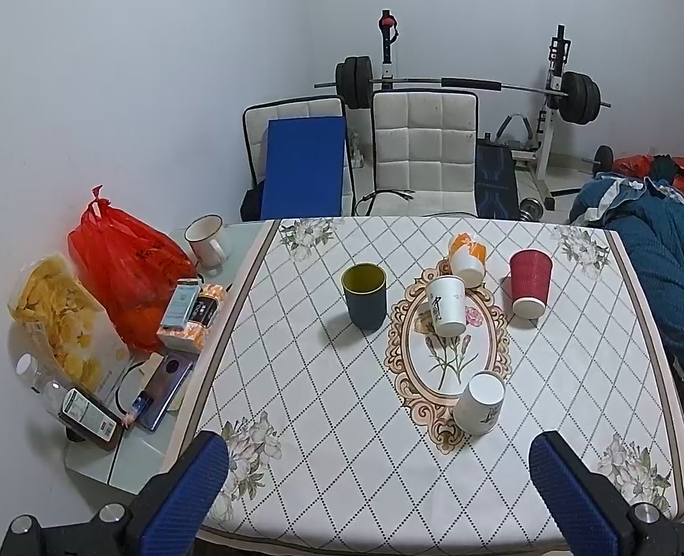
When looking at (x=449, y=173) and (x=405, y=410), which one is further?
(x=449, y=173)

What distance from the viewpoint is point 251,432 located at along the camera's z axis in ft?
1.823

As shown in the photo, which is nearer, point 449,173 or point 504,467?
point 504,467

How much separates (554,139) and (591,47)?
2.549 feet

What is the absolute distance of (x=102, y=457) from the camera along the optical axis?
543 mm

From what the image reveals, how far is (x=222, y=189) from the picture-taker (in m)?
1.296

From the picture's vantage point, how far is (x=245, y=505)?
0.469 m

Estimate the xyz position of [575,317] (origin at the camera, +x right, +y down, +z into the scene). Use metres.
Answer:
(0.451, 0.066, 0.620)

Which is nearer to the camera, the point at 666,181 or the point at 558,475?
the point at 558,475

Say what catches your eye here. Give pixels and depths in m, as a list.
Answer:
- red ribbed paper cup (528, 283): 0.616 m
- white paper cup (446, 305): 0.611 m
- red plastic bag (128, 270): 0.658 m
- white mug (207, 240): 0.794 m
- tabletop (588, 399): 0.503 m
- orange-and-white cup (467, 260): 0.669 m

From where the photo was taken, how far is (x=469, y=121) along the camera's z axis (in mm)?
1274

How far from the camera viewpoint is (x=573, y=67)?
5.928ft

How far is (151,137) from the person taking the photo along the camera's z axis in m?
0.873

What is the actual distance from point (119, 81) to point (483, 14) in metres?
2.019

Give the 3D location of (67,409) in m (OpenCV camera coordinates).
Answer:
(-0.450, 0.190, 0.455)

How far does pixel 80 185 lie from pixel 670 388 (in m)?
1.260

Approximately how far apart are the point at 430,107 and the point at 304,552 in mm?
1397

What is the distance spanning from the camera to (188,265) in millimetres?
779
